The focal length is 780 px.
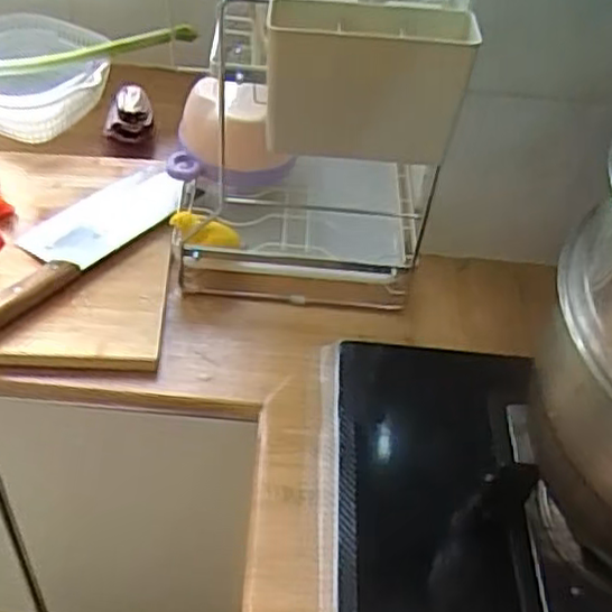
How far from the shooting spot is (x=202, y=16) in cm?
87.1

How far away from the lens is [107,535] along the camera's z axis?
953mm

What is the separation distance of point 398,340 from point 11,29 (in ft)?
2.04

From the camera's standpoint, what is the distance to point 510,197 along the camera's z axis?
86.3cm

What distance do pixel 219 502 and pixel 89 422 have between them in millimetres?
180

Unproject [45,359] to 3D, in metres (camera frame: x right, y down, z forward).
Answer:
(-0.237, 0.048, 0.699)

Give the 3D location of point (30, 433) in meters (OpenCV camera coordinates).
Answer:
(-0.292, 0.135, 0.822)

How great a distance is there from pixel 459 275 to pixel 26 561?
0.67 m

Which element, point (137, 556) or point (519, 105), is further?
point (137, 556)

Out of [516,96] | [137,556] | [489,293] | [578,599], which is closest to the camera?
[578,599]

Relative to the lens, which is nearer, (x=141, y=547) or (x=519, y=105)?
(x=519, y=105)

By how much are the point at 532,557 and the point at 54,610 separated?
78.3cm

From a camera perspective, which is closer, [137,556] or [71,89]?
[71,89]

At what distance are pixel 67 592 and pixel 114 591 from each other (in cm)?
7.3

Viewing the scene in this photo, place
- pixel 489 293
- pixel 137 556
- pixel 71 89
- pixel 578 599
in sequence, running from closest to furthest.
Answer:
pixel 578 599 < pixel 489 293 < pixel 71 89 < pixel 137 556

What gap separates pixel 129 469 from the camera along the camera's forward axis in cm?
85.0

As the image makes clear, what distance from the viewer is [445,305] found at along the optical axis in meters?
0.80

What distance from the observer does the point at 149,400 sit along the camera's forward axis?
0.70 meters

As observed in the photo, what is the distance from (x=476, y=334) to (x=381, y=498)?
58.7 cm

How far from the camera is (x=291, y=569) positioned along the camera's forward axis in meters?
0.61

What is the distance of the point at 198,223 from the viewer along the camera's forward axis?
0.75m

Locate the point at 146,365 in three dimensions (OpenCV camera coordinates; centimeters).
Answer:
(-14.7, 5.5, 71.5)

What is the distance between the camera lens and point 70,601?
1101mm
